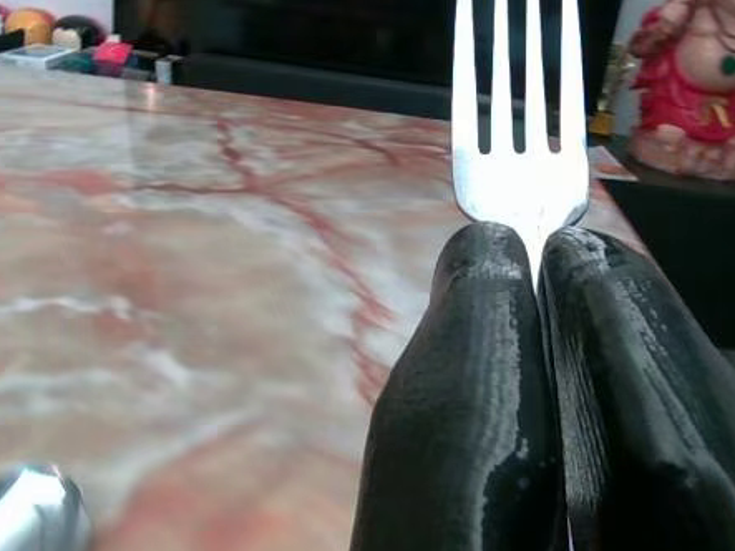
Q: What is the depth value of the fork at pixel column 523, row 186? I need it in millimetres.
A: About 115 mm
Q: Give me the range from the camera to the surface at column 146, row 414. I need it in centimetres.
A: About 26.6 cm
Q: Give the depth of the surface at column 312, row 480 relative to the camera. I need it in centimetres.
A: About 23.8 cm
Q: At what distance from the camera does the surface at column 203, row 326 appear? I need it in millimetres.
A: About 327 mm
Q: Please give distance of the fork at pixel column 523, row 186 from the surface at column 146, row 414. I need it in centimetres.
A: About 20.0 cm
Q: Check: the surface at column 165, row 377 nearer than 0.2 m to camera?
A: No
